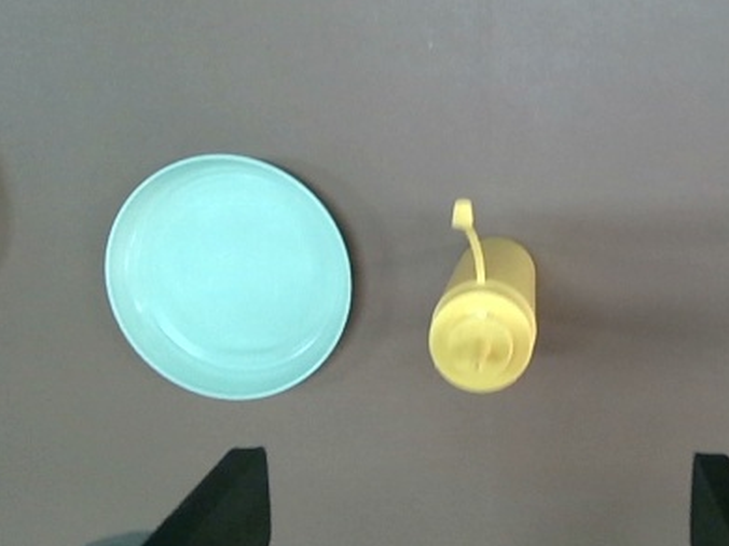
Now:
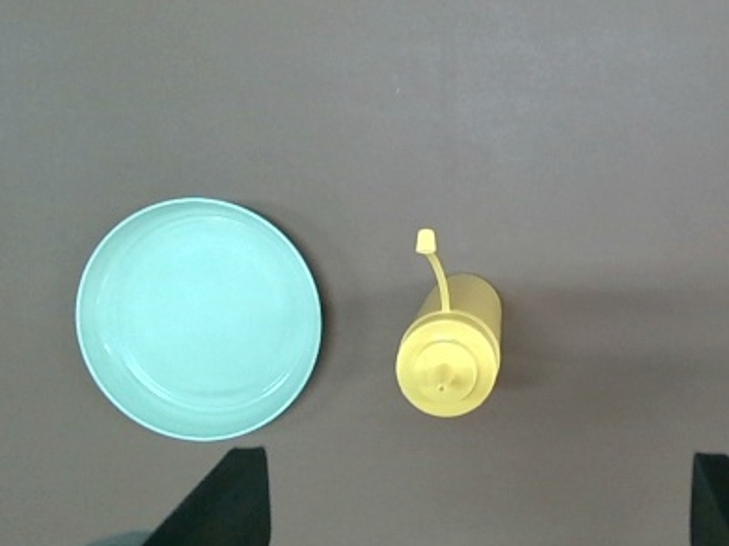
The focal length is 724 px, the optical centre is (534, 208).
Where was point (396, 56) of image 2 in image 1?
[429, 7]
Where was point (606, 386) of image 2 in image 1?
[642, 353]
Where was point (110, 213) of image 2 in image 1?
[137, 168]
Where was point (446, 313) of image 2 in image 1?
[481, 285]
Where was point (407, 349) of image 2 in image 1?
[440, 322]
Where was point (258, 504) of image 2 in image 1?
on the gripper
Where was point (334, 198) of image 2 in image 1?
[365, 156]
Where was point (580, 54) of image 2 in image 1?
[624, 7]
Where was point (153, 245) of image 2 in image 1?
[181, 201]
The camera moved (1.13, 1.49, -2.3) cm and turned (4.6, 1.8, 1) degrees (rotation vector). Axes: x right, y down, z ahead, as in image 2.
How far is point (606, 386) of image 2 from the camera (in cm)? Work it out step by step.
Match in image 1: (642, 353)
Lens distortion: small
Without the rotation = (642, 353) rotated by (-4.6, -1.8, -1) degrees = (624, 412)
Disparity in y = 412 - 386 = 26 px
Pixels from centre = 412 - 208 = 204 px
Depth = (focal length * move down - pixels from centre * move ahead) / disparity = (724 * 1.49 - 204 * (-2.3)) / 26 = (1078.76 - (-469.2)) / 26 = 1547.96 / 26 = 59.5 cm
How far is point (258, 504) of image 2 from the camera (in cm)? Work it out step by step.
Match in image 1: it moves with the camera, so can't triangulate
Estimated depth ≈ 14.4 cm
